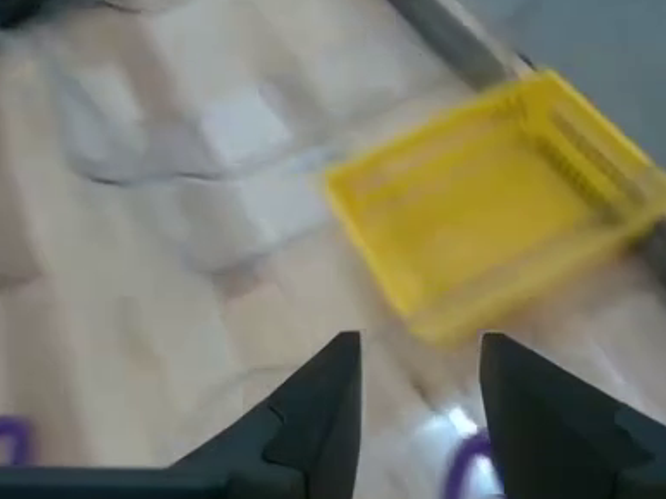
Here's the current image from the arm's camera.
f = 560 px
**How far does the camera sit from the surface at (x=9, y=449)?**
about 0.309 metres

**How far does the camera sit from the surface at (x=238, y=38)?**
about 0.462 metres

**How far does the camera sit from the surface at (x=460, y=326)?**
about 0.246 metres

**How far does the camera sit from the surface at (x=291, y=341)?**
about 0.314 metres

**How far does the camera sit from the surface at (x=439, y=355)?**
about 0.294 metres

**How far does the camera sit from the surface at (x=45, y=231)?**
about 0.388 metres

